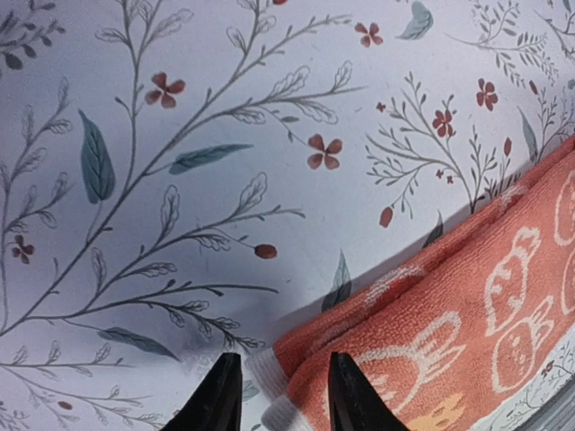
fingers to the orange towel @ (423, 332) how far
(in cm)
5.4
